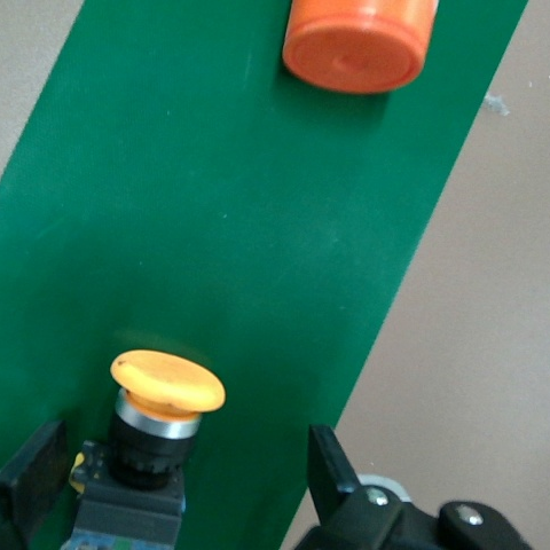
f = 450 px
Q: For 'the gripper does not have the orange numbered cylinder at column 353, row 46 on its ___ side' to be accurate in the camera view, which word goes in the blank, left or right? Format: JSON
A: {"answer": "left"}
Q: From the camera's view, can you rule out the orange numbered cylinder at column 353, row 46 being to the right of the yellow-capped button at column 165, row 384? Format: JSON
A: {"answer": "no"}
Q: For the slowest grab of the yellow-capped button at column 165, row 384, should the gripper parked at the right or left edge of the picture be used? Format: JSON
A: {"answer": "right"}
